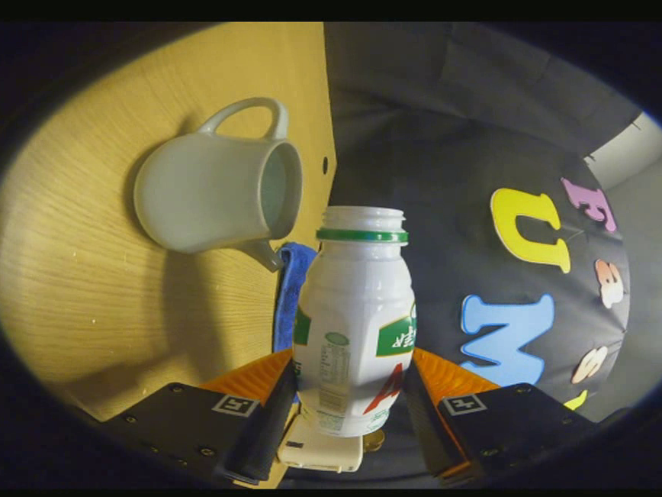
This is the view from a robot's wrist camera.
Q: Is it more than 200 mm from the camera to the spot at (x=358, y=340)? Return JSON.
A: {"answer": false}
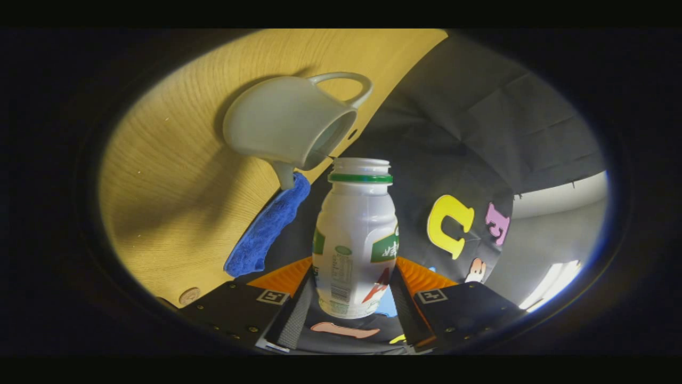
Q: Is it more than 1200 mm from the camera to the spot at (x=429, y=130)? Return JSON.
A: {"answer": false}
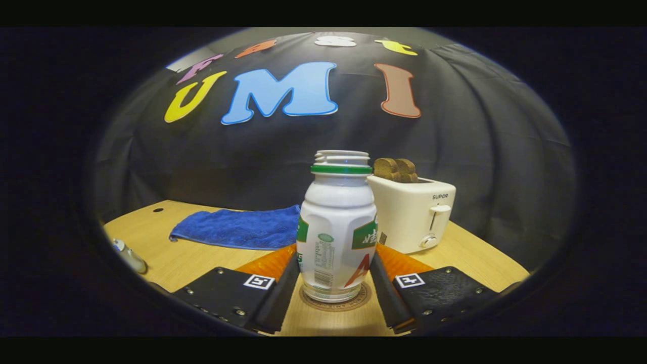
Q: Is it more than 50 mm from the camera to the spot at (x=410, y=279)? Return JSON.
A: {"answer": true}
